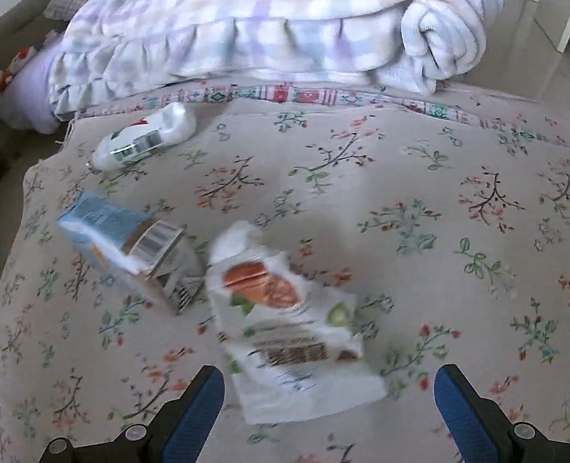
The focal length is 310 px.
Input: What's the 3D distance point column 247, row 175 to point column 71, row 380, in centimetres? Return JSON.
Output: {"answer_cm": 21}
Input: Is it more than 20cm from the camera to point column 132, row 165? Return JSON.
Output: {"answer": true}
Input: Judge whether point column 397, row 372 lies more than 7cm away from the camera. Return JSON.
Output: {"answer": true}
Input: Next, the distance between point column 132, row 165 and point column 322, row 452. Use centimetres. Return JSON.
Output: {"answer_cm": 29}
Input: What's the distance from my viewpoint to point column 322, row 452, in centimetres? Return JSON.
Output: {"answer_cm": 13}
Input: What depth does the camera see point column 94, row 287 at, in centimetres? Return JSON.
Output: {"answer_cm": 21}
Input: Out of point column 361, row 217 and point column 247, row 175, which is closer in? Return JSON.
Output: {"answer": "point column 361, row 217"}
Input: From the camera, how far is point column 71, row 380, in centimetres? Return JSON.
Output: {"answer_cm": 18}
